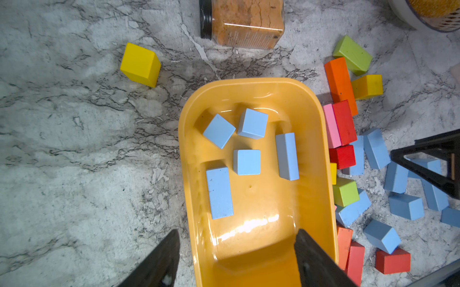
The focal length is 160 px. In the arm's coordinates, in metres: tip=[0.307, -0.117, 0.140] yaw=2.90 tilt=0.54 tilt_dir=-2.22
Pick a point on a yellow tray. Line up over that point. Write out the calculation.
Yellow tray: at (184, 149)
Where the gripper would land: (214, 190)
Offset right in the picture: about -0.034 m
Offset up in the picture: about 0.049 m
Picture right, in the arm's axes = (cos(yaw), sin(yaw)) = (cos(2.90), sin(2.90)) = (-0.971, 0.239)
Picture up, in the arm's axes = (-sin(yaw), cos(yaw)) = (-0.239, -0.971)
Move = offset right * picture right + offset up * picture up = -0.034 * (-0.971, 0.239) + 0.049 * (-0.239, -0.971) = (0.021, -0.056) m
Goal = tip + move = (0.307, -0.117) + (0.021, -0.056) = (0.328, -0.173) m
Distance to move = sqrt(0.021^2 + (-0.056)^2) = 0.060 m
Already lined up (within 0.02 m)? 0.060 >= 0.02, so no
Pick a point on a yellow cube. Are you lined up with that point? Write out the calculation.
Yellow cube: at (140, 65)
Where the gripper would land: (214, 190)
Offset right in the picture: about -0.082 m
Offset up in the picture: about 0.136 m
Picture right, in the arm's axes = (cos(yaw), sin(yaw)) = (cos(2.90), sin(2.90)) = (-0.971, 0.239)
Picture up, in the arm's axes = (-sin(yaw), cos(yaw)) = (-0.239, -0.971)
Move = offset right * picture right + offset up * picture up = -0.082 * (-0.971, 0.239) + 0.136 * (-0.239, -0.971) = (0.047, -0.152) m
Goal = tip + move = (0.307, -0.117) + (0.047, -0.152) = (0.354, -0.269) m
Distance to move = sqrt(0.047^2 + (-0.152)^2) = 0.159 m
Lined up (within 0.02 m)? 0.159 >= 0.02, so no
